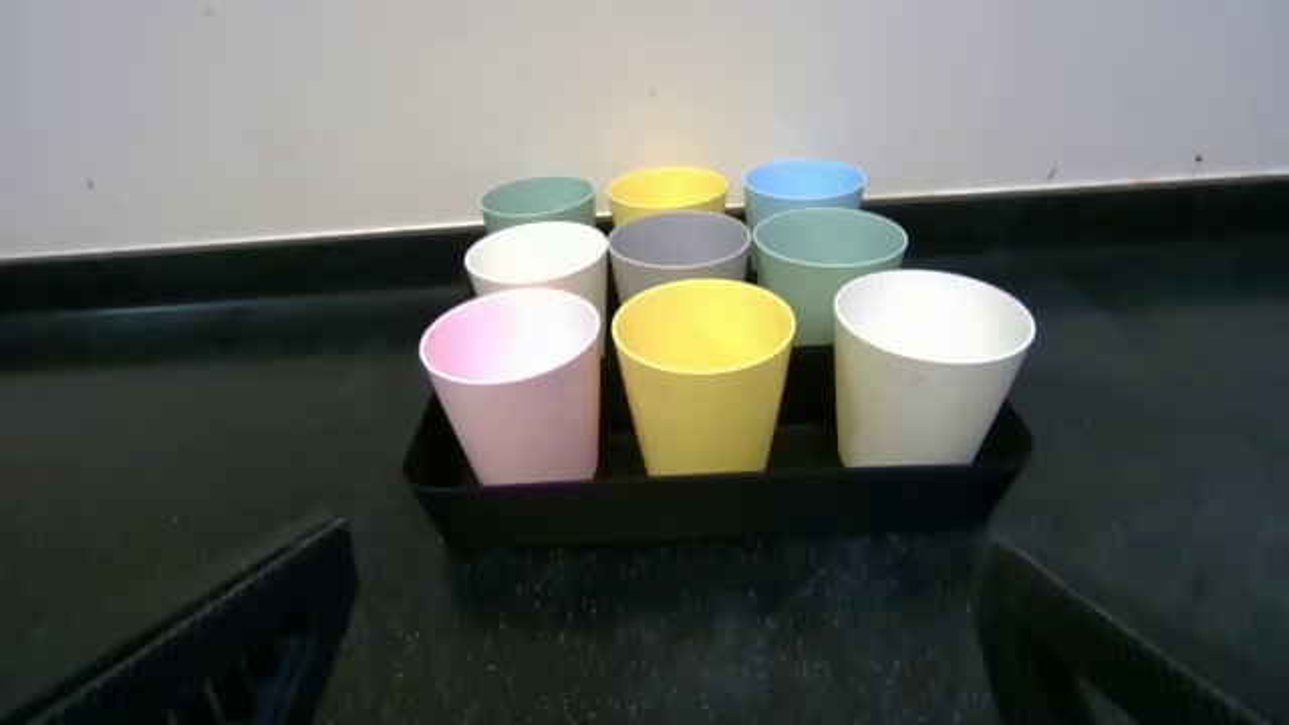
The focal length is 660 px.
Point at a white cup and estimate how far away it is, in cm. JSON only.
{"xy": [927, 363], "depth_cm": 23.6}
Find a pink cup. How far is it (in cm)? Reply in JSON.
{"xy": [514, 383], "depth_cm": 24.2}
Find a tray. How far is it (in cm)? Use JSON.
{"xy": [705, 506], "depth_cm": 27.2}
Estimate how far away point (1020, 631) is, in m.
0.086
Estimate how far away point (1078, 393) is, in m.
0.354
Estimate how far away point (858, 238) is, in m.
0.350
